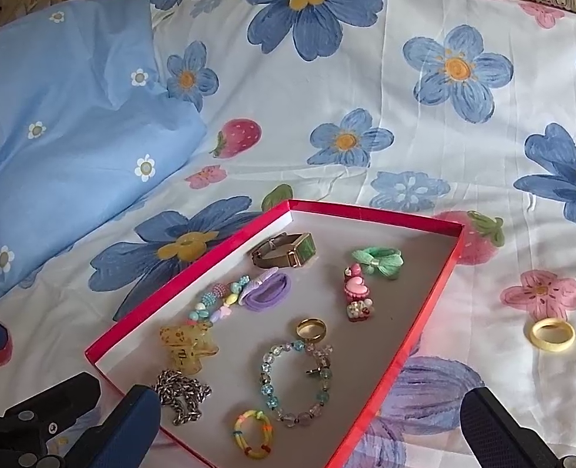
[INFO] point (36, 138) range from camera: 23 inches
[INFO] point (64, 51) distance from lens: 25 inches
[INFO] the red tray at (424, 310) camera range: 9 inches
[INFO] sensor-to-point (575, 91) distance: 16 inches
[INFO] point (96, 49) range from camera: 27 inches
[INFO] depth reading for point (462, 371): 8 inches
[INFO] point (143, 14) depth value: 30 inches
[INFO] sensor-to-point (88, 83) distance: 27 inches
